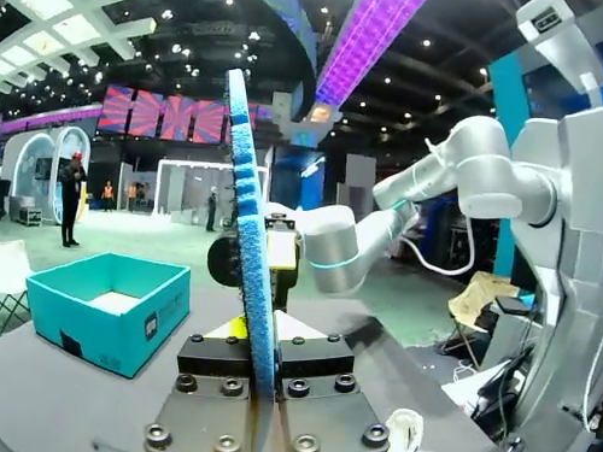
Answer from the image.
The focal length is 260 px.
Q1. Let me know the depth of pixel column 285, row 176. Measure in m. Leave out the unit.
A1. 6.59

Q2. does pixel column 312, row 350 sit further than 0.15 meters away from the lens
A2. No.

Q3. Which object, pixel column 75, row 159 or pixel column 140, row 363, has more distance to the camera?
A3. pixel column 75, row 159

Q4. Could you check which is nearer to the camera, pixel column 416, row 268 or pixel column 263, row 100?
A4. pixel column 416, row 268

